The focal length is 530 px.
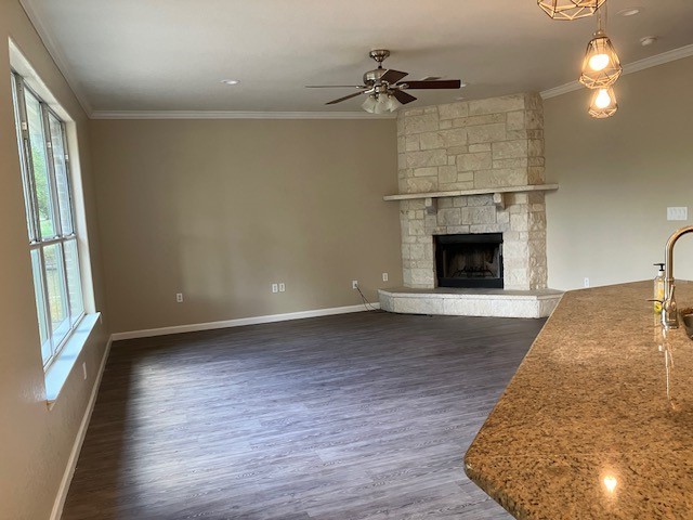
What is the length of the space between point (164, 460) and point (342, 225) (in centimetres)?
449

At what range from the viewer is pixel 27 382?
2191 millimetres

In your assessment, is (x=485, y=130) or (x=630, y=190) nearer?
(x=630, y=190)

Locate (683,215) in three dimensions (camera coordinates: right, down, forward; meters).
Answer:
(3.15, -0.42, 4.97)

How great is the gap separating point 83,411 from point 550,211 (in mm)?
5463

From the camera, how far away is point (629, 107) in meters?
5.38

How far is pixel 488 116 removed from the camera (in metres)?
6.55

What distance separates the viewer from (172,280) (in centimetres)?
641

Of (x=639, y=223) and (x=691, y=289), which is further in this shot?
(x=639, y=223)

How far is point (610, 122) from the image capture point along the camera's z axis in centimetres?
563

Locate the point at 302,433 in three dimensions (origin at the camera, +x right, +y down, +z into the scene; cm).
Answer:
(-27, 108, 331)

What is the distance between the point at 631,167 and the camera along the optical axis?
5.45 meters

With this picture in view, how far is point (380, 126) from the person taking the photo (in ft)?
23.6

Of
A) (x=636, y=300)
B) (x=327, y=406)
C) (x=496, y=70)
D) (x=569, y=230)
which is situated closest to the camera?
(x=636, y=300)

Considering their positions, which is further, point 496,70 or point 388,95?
point 496,70

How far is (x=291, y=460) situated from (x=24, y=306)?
1.56 m

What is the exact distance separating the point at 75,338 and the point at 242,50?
252 cm

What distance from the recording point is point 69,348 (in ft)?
11.8

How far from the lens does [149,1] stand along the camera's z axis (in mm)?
3154

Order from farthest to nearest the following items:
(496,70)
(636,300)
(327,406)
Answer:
(496,70), (327,406), (636,300)

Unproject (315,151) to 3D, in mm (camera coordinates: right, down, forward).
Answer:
(-401, -1414, 6914)

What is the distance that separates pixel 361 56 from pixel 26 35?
96.7 inches

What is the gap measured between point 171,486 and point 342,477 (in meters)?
0.87
